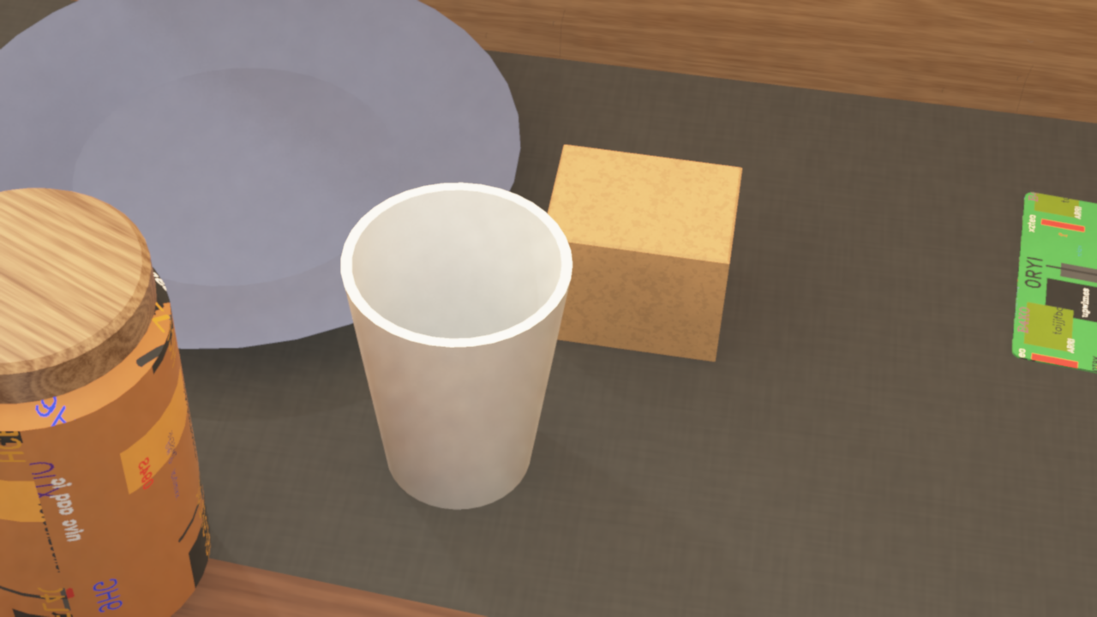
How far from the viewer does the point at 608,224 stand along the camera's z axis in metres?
0.59

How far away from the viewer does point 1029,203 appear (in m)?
0.68

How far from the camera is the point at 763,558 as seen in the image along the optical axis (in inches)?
22.09

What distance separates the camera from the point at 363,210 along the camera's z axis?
2.156 ft

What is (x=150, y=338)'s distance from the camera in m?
0.47

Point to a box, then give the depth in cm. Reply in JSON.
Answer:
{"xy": [645, 249], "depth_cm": 58.4}

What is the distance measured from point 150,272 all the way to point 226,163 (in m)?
0.21

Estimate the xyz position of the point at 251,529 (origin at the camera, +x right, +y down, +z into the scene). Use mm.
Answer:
(-93, 69, 563)

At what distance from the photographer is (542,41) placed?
2.590 feet

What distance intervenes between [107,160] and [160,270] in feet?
0.21

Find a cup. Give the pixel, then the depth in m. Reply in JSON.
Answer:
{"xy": [457, 289], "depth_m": 0.569}

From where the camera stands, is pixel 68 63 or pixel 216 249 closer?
pixel 216 249

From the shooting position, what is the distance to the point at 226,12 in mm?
720

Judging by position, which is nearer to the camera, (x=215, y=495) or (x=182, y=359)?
(x=215, y=495)

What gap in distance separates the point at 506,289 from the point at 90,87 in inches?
8.75

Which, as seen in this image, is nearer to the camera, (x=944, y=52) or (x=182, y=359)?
(x=182, y=359)

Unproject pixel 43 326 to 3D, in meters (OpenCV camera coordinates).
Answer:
(-0.125, 0.005, 0.446)

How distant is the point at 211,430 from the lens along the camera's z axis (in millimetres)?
590

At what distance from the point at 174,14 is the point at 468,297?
8.71 inches
